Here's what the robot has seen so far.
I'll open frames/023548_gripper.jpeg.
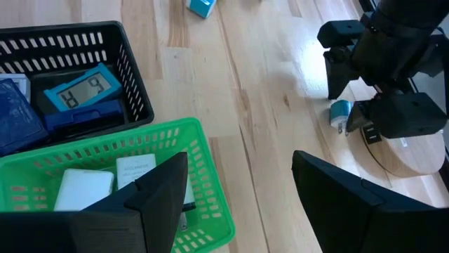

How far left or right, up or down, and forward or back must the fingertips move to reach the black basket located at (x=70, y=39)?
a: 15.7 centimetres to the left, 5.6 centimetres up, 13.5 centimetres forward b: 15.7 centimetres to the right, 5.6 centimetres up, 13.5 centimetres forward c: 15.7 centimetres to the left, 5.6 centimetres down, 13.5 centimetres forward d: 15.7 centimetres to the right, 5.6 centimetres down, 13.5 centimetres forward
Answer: a
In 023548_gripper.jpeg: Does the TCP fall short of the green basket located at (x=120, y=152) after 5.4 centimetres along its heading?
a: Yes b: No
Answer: a
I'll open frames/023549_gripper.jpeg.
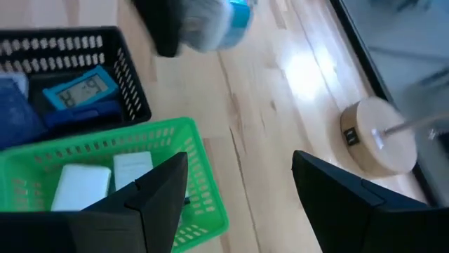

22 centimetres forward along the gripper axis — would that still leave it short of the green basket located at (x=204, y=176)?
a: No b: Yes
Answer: a
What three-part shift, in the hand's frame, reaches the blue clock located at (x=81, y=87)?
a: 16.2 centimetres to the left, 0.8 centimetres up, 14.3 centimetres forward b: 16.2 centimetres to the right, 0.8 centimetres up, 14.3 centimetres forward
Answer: a
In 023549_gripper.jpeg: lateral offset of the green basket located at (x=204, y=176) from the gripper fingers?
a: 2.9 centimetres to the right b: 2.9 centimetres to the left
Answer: b
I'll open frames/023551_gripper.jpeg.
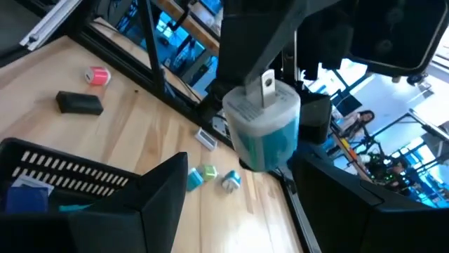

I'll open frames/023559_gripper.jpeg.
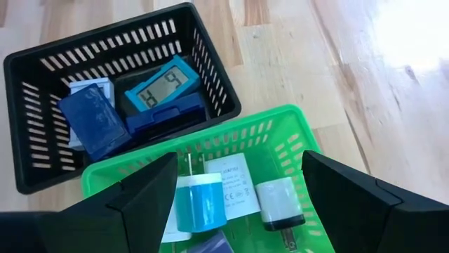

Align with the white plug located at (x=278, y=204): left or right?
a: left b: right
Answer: b
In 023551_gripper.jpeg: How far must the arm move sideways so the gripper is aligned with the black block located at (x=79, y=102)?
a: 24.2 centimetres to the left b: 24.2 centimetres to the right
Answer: a
